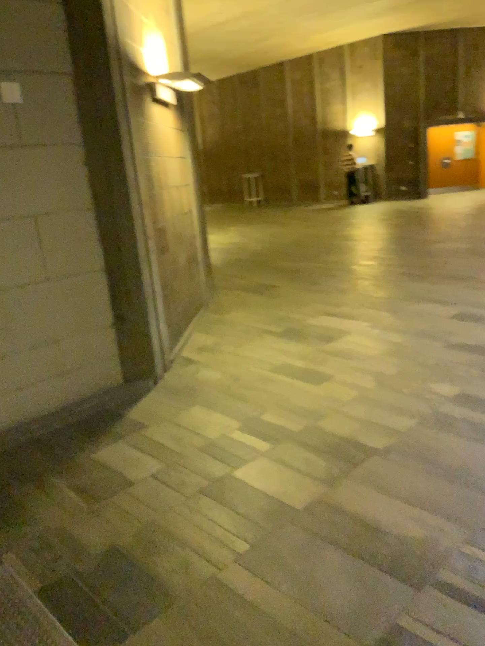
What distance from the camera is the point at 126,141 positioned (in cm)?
345

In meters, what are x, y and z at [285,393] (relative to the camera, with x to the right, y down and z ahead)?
(0.29, 0.51, 3.51)

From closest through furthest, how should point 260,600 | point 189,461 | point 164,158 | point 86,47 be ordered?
point 260,600, point 189,461, point 86,47, point 164,158

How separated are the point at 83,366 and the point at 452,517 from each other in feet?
7.91

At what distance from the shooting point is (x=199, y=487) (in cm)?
254

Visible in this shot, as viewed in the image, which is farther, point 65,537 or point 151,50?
point 151,50

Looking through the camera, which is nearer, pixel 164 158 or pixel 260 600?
pixel 260 600

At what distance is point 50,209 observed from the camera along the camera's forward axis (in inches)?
129

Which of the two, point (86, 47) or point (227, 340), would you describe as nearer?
point (86, 47)

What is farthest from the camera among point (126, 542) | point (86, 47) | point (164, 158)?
point (164, 158)

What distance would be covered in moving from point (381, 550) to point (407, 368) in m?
1.89

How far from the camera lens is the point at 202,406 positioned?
3.43 m

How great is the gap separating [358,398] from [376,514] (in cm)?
116

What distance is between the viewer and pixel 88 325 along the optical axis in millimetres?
3578

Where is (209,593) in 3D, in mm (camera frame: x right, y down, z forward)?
(-111, 972, 1897)

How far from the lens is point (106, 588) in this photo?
6.45ft

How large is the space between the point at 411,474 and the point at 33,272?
2400 millimetres

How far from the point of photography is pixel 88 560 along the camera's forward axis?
6.95 feet

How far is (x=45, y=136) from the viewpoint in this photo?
10.5 feet

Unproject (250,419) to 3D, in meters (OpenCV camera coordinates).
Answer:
(0.05, 0.61, 3.20)

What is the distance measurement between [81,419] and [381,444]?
182cm

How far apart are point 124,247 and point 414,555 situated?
252 centimetres

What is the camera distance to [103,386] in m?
3.71
